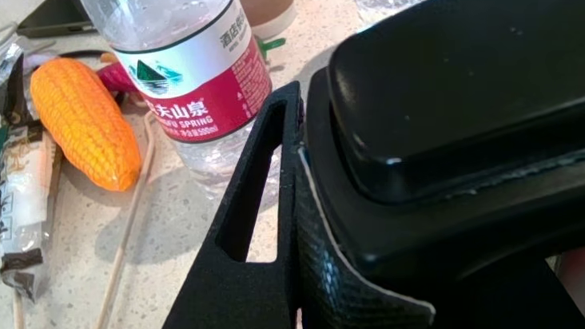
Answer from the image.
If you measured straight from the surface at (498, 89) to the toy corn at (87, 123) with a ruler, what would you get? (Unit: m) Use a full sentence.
distance from the surface at (498, 89) to the toy corn at (87, 123) is roughly 0.315 meters
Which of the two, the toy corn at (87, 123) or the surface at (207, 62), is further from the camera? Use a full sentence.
Out of the toy corn at (87, 123) and the surface at (207, 62), the one further from the camera is the toy corn at (87, 123).
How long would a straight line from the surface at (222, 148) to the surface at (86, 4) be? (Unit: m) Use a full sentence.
The distance separating the surface at (222, 148) and the surface at (86, 4) is roughly 0.091 meters.
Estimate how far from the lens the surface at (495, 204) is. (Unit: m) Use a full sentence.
Seen from the camera, the surface at (495, 204) lies at a depth of 0.063 meters.
